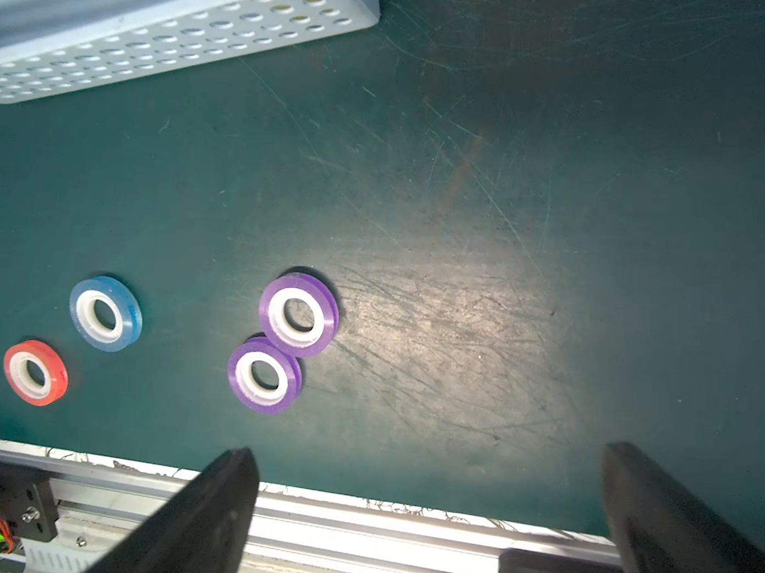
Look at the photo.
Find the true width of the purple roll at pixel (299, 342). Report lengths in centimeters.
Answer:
Approximately 5.4 centimeters.
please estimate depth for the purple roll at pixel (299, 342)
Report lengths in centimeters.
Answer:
The purple roll at pixel (299, 342) sits about 25.3 centimeters away.
